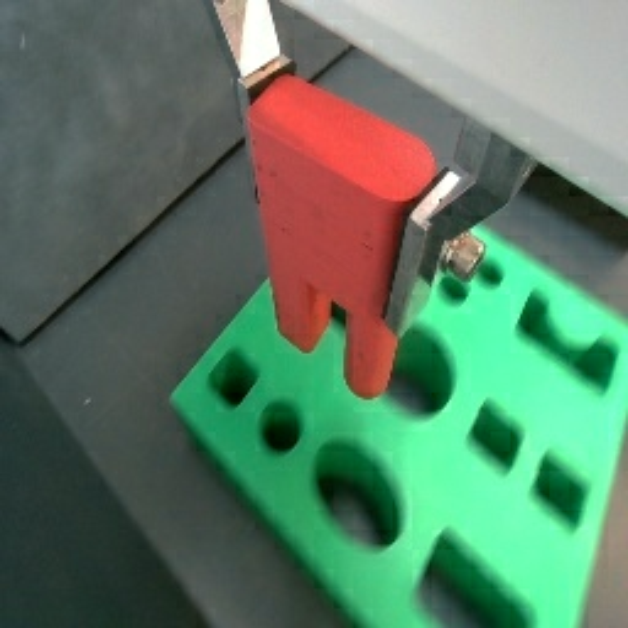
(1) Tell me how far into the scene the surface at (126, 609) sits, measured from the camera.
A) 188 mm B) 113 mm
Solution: A
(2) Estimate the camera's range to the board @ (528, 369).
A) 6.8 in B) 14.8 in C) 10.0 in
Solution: C
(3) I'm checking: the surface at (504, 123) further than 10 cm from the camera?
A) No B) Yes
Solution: A
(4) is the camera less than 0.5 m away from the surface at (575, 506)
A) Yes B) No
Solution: A
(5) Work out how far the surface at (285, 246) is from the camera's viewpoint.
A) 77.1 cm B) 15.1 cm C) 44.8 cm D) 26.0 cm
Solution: B
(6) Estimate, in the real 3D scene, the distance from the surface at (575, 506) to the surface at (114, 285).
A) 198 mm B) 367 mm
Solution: B
